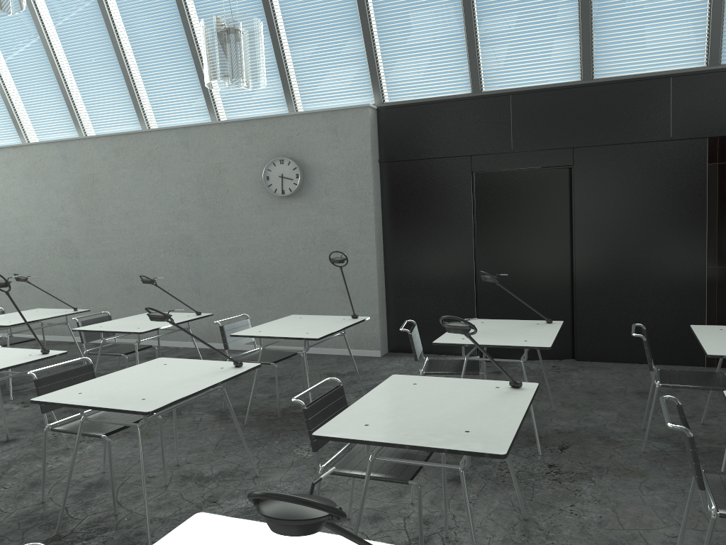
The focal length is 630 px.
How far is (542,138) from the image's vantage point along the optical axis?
5802 mm

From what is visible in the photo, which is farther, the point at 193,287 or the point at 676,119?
the point at 193,287

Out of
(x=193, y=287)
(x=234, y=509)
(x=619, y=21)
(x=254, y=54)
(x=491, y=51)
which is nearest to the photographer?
(x=234, y=509)

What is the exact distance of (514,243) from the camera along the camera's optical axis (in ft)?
19.3

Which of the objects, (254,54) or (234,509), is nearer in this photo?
(234,509)

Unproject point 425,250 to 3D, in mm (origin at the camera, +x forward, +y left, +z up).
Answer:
(6348, -626, 218)

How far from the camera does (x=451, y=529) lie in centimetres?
290

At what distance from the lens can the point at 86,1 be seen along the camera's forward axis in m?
7.02

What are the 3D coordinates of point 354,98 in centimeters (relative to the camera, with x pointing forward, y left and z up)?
(647, 9, 178)

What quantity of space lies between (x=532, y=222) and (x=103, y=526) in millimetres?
4349

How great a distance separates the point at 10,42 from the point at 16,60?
22 cm

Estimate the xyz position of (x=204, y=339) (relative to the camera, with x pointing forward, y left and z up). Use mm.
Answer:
(7250, 1827, -773)

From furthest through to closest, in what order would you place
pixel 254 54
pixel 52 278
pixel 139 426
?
1. pixel 52 278
2. pixel 254 54
3. pixel 139 426

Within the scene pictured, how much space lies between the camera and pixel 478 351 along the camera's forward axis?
20.7 ft

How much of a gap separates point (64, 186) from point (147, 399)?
5.89 m

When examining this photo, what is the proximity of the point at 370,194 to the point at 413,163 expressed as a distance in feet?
1.75

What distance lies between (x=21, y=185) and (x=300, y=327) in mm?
5467

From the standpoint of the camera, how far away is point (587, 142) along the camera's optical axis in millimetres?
5662

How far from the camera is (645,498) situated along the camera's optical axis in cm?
311

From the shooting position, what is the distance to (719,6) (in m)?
5.06

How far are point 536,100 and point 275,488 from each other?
4.20 meters

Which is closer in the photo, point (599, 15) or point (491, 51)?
point (599, 15)

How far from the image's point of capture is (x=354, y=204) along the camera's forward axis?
635 cm
